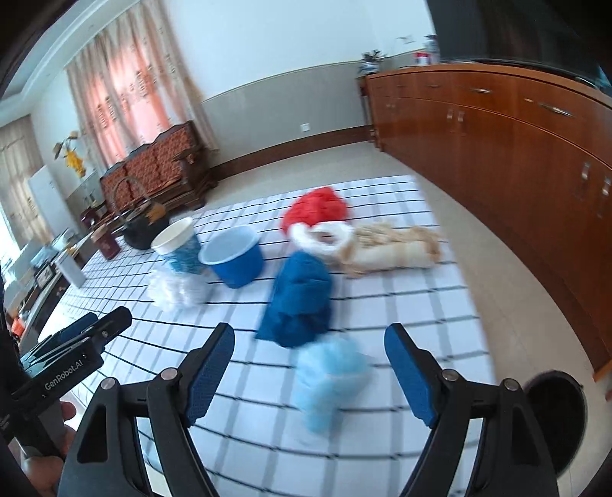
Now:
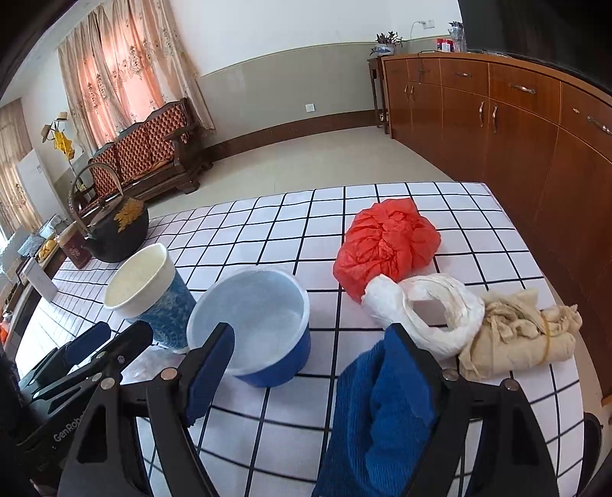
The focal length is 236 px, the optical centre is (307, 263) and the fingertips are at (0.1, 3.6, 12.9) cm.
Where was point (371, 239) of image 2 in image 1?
[299, 208]
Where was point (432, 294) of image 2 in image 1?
[325, 228]
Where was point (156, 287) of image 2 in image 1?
[186, 235]
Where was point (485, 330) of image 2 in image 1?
[355, 242]
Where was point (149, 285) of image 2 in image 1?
[182, 233]
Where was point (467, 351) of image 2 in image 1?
[339, 252]
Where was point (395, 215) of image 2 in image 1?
[315, 195]
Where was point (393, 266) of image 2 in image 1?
[310, 220]
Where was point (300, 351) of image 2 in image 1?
[256, 266]
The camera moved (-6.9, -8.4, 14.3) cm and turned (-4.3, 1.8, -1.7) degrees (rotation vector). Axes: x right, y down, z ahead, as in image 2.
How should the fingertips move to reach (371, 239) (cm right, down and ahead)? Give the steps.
Match in image 1: (299, 208)
Lens distortion: small
Without the rotation = (299, 208) rotated by (4.3, -1.8, 1.7) degrees = (293, 189)
Shift in x = 293 - 371 = -78 px
Pixels from centre = 293 - 307 = -14 px
Depth = (focal length * move right - pixels from centre * move ahead) / shift = (236 * (-6.9) - (-14) * 14.3) / (-78) = (-1628.4 - (-200.2)) / (-78) = -1428.2 / (-78) = 18.3 cm
Right of the camera ~ 5.2 cm
Down from the camera ~ -2.0 cm
Offset = (right, down, depth) - fingertips = (5.2, -2.0, 18.3) - (0.1, 3.6, 12.9) = (5.1, -5.6, 5.4) cm
Between the fingers? no
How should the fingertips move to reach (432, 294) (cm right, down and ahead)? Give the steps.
Match in image 1: (325, 228)
Lens distortion: too large to triangulate
Estimated depth ~ 13.9 cm
Right of the camera ~ 8.2 cm
Down from the camera ~ 2.0 cm
Offset = (right, down, depth) - fingertips = (8.2, 2.0, 13.9) - (0.1, 3.6, 12.9) = (8.1, -1.6, 1.0) cm
Between the fingers? no
